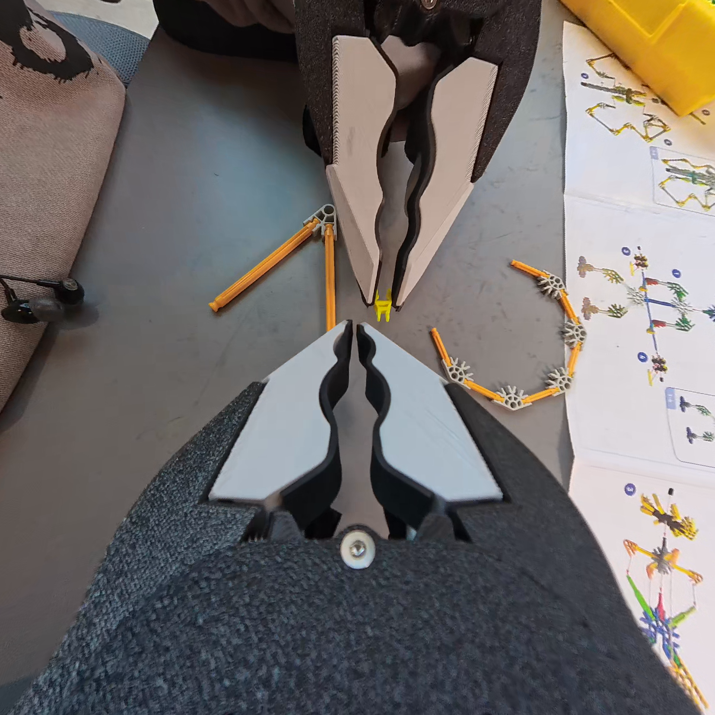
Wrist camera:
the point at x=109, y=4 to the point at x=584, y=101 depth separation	0.076 m
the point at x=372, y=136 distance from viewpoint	0.123 m
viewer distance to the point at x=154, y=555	0.054 m
